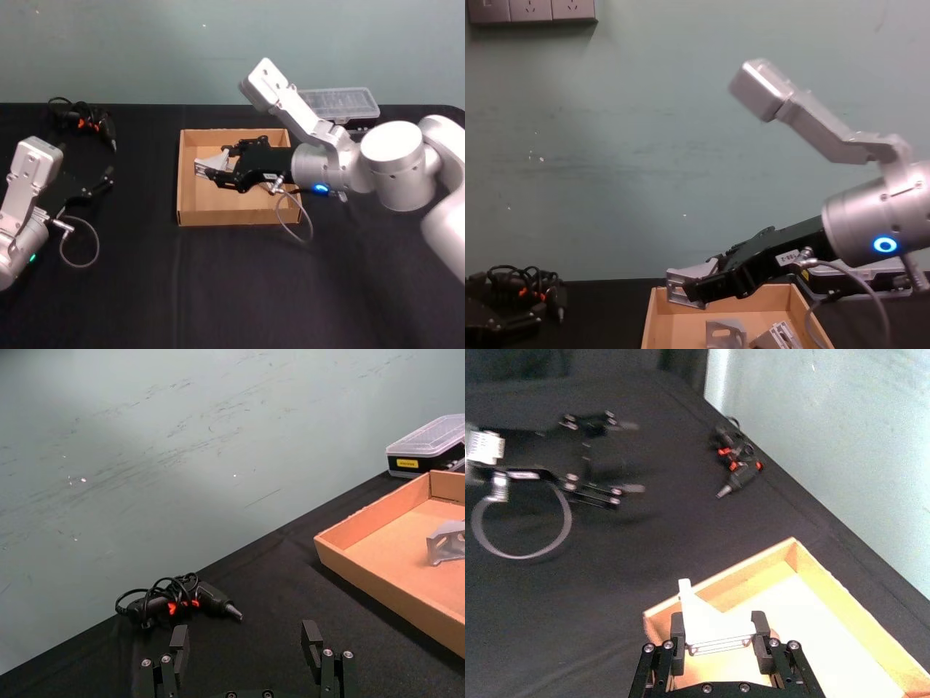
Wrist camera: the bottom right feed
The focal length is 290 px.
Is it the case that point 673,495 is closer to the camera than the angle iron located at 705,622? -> No
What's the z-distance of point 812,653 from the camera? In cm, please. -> 30 centimetres
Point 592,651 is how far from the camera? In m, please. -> 0.27 metres
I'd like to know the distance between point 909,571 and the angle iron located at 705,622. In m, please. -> 0.70 metres
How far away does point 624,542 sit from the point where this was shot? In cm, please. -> 36 centimetres
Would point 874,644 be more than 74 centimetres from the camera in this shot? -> No
